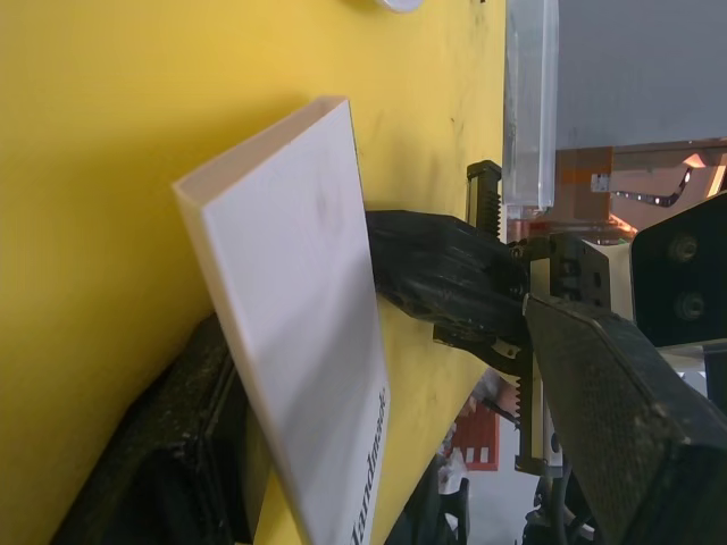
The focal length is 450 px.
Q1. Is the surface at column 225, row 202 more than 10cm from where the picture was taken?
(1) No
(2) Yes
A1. (1)

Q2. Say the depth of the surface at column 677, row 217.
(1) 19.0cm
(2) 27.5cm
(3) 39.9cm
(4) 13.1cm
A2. (4)

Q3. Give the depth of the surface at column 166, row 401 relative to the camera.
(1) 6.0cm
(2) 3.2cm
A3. (1)

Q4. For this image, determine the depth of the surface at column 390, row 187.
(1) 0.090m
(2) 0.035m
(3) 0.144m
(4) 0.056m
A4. (3)

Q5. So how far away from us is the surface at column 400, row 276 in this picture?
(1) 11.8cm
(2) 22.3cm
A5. (1)

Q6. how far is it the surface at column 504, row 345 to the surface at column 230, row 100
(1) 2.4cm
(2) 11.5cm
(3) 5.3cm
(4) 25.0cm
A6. (2)

